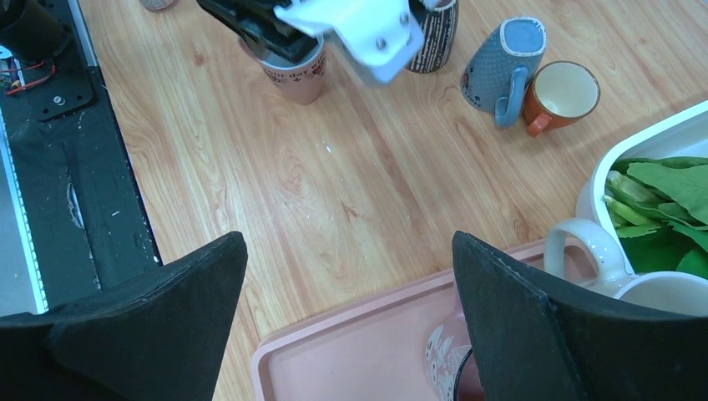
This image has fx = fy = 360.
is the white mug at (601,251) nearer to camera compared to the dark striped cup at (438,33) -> Yes
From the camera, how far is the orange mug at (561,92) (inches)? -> Around 13.9 inches
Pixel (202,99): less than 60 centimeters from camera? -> Yes
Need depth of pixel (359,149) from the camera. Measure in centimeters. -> Around 40.1 centimeters
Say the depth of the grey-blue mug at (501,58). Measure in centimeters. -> Around 33.6 centimeters
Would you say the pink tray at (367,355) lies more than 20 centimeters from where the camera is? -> Yes
